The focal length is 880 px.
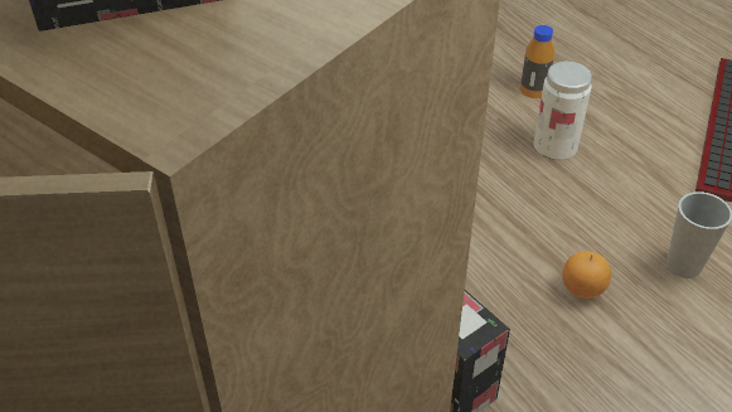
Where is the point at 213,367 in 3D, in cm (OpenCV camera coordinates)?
(-8.6, 9.1, 49.5)

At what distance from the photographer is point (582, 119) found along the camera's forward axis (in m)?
1.310

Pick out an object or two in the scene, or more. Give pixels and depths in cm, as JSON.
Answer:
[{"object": "jar", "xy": [562, 110], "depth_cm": 128.4}, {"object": "bottle", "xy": [537, 62], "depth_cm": 142.0}, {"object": "cup", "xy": [693, 237], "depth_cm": 112.2}]

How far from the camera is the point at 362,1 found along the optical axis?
19.54 inches

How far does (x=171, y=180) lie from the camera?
1.294ft

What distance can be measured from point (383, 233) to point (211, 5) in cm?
19.6

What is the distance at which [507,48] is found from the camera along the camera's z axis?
1.573m

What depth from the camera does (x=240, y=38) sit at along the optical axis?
470mm

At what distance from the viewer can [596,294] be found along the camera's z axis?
44.53 inches

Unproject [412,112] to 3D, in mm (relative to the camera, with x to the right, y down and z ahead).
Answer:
(30, -59, 556)

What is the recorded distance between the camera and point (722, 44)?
1582mm

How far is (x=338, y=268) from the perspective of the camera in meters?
0.568

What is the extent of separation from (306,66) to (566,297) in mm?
792
